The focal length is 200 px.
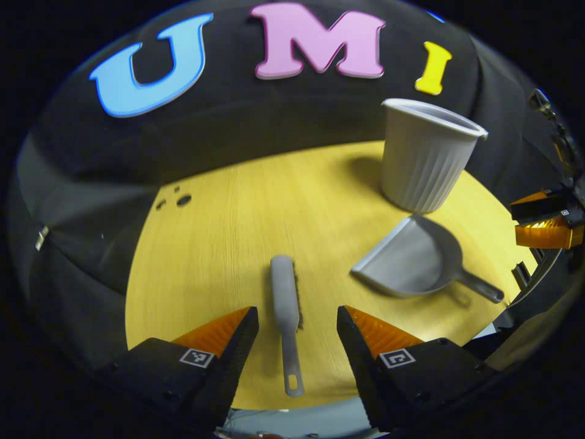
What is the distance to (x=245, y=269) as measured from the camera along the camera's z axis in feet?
0.92

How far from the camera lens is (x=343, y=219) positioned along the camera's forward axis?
1.081ft

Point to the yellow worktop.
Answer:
(213, 256)

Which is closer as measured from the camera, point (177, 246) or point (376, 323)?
point (376, 323)

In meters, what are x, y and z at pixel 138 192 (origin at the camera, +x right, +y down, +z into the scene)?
(-0.467, -0.096, 0.451)

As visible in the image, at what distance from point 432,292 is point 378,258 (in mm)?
102

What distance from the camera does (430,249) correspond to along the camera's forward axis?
246 mm

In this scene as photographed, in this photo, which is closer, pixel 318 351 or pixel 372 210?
pixel 318 351

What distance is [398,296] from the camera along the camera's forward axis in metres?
0.21

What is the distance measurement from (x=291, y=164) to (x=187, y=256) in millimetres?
338

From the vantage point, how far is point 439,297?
0.632ft

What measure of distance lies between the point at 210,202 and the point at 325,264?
11.26 inches

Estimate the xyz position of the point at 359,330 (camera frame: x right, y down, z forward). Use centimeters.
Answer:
(3.9, 7.4, 9.2)

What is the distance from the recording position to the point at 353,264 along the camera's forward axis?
26.4 centimetres

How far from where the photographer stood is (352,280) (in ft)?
0.80

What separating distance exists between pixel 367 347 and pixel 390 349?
1.2 centimetres

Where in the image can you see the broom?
(285,305)

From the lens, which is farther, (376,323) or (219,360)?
(376,323)

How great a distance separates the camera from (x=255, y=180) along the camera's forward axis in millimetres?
436
